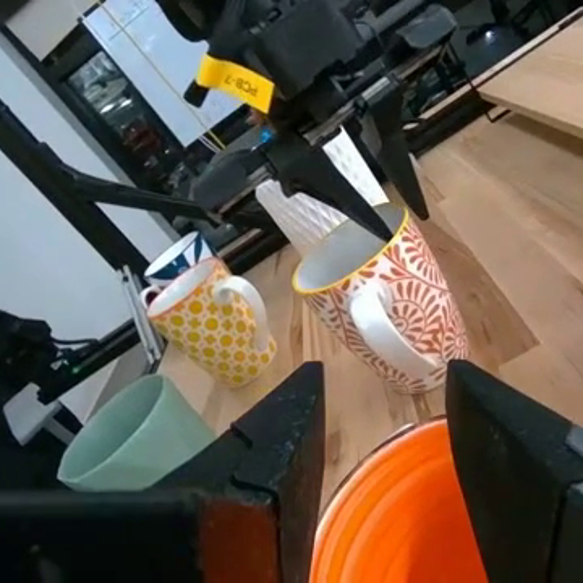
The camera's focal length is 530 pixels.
> In terms of the image's left and right, which way does the orange round ceramic mug near (392, 533) go to reach the green mug near (144, 434)?
(A) left
(B) right
(A) left
> relative to the white handle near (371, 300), is the green mug near (144, 434) left or right in the picture?
(A) left
(B) right
(A) left
> Does the orange round ceramic mug near (392, 533) lie closer to the camera than the green mug near (144, 434), or farther from it?
(A) closer
(B) farther
(A) closer
> quick one: in the image, would the white handle go down or up to get to the orange round ceramic mug near (392, 533)?
(A) down
(B) up
(A) down
> To place the green mug near (144, 434) at the white handle, would a person move it down or up in the picture?
(A) up
(B) down
(A) up
> Is the orange round ceramic mug near (392, 533) a place that the white handle reaches by moving closer to the camera or farther from the camera?
(A) closer
(B) farther
(A) closer
